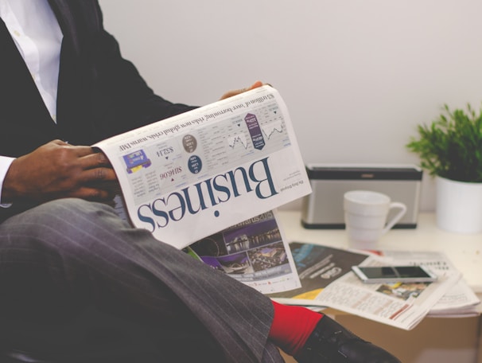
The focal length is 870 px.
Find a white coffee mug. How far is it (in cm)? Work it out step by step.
Position in the image: (369, 216)
Edges: (348, 239), (387, 196)
Apparent size = sqrt((387 - 348)**2 + (239 - 196)**2) = 58 px
True size ~ 12.2 cm
Depth = focal length * true size / apparent size = 870 * 12.2 / 58 = 183.0 cm
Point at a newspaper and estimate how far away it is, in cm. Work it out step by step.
Position in the image: (208, 167)
Edges: (122, 193), (296, 142)
Apparent size = sqrt((296 - 122)**2 + (193 - 142)**2) = 181 px
True size ~ 30.7 cm
Depth = focal length * true size / apparent size = 870 * 30.7 / 181 = 147.6 cm
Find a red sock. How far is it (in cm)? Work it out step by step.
Position in the image: (292, 326)
Edges: (278, 345), (305, 307)
Apparent size = sqrt((305 - 278)**2 + (345 - 307)**2) = 47 px
True size ~ 7.7 cm
Depth = focal length * true size / apparent size = 870 * 7.7 / 47 = 142.5 cm
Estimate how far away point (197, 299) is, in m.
1.34
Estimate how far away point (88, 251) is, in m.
1.28
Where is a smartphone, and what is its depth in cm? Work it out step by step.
Position in the image: (394, 274)
Edges: (353, 271), (436, 275)
Apparent size = sqrt((436 - 353)**2 + (275 - 271)**2) = 83 px
True size ~ 16.0 cm
Depth = focal length * true size / apparent size = 870 * 16.0 / 83 = 167.7 cm
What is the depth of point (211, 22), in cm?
189.0
